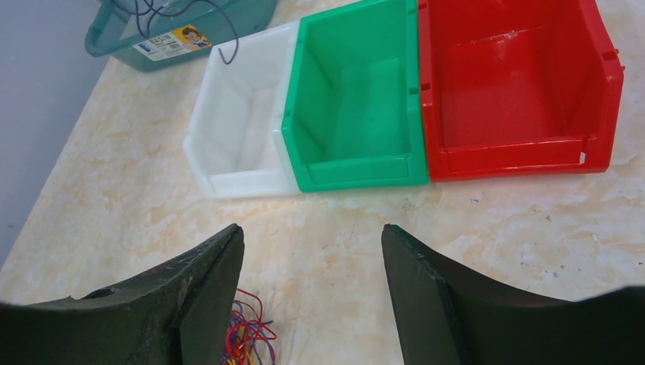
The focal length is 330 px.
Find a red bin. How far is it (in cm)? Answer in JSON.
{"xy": [520, 66], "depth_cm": 31.1}
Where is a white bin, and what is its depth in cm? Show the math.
Position in the image: (233, 142)
Endpoints: (241, 38), (241, 197)
Apparent size = 197 - 38 = 159 px
Real size ≈ 18.3 cm
Distance from the camera = focal length · real size / apparent size = 330 · 18.3 / 159 = 38.0 cm
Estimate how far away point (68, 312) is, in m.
0.045
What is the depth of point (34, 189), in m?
0.613
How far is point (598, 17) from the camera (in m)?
0.223
